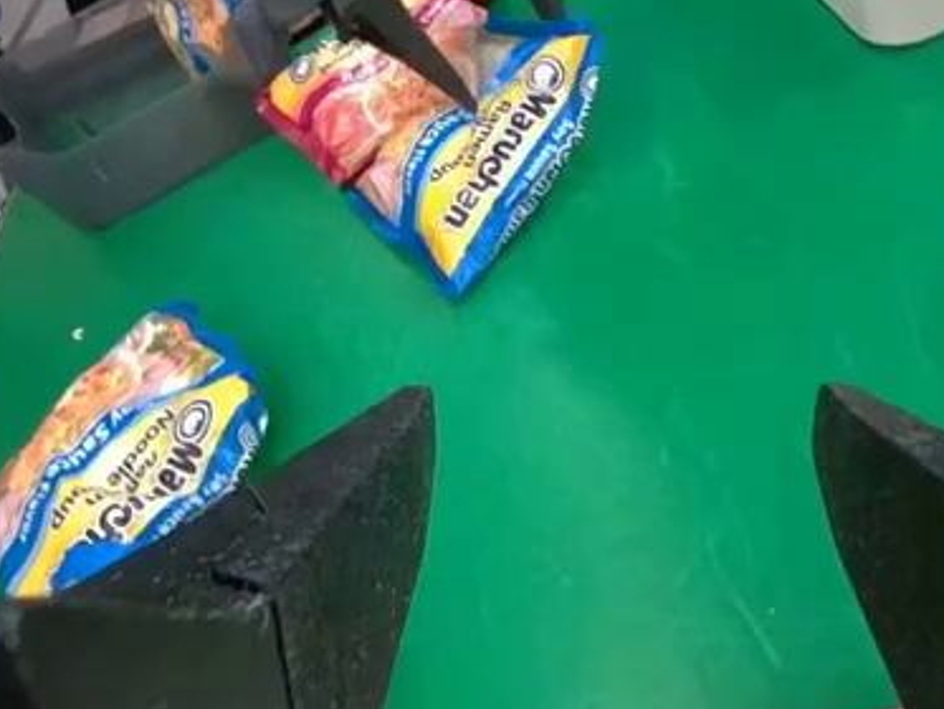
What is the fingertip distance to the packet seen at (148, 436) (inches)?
12.4
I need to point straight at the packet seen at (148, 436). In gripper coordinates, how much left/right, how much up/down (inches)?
7.5 to the left, 5.0 down
